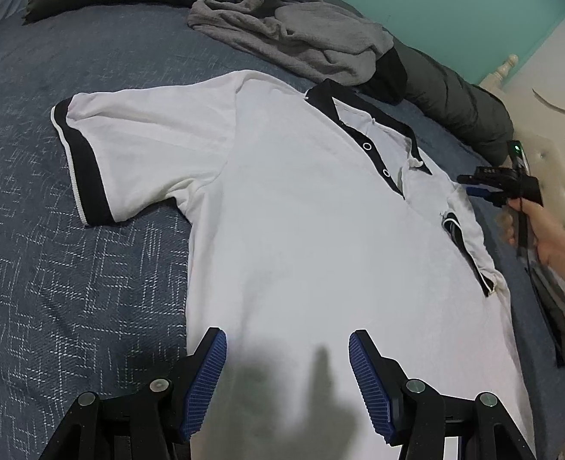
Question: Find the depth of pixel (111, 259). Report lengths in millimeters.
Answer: 126 mm

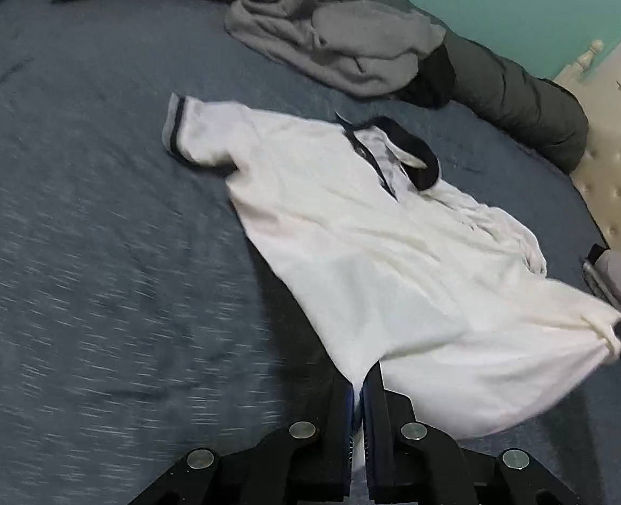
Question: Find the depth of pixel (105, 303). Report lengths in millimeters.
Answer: 209 mm

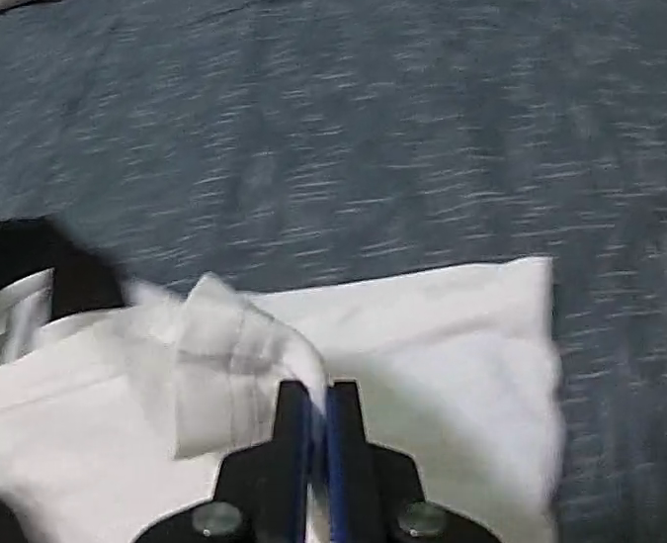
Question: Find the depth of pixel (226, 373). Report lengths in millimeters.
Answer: 149 mm

